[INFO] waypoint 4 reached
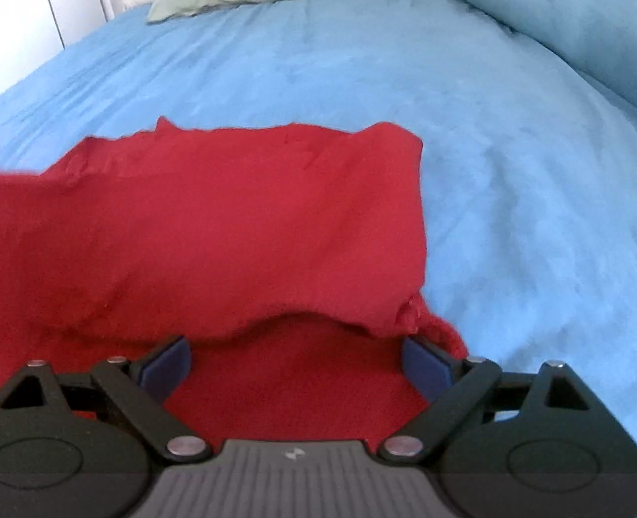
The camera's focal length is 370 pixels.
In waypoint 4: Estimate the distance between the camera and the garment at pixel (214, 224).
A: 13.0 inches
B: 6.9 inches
B
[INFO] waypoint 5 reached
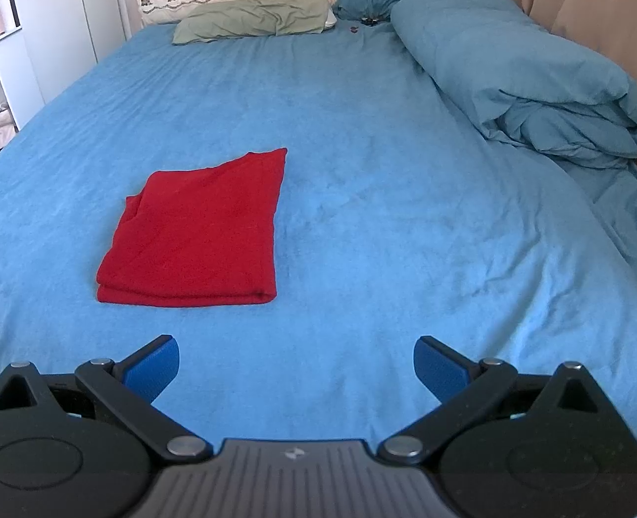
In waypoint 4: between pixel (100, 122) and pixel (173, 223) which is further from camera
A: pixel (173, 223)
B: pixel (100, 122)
B
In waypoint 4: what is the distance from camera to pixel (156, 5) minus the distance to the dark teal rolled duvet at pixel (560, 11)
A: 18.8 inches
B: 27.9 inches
A
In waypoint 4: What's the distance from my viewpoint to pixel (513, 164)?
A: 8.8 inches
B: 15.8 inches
A
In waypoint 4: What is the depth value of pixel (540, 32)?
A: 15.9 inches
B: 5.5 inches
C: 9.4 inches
A
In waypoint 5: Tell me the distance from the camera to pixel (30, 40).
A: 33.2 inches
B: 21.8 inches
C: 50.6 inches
A
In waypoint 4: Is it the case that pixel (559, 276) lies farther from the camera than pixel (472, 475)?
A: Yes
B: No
A
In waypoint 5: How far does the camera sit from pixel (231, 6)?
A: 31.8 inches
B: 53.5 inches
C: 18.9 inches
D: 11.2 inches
B
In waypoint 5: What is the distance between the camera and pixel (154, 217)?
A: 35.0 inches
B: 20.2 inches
B
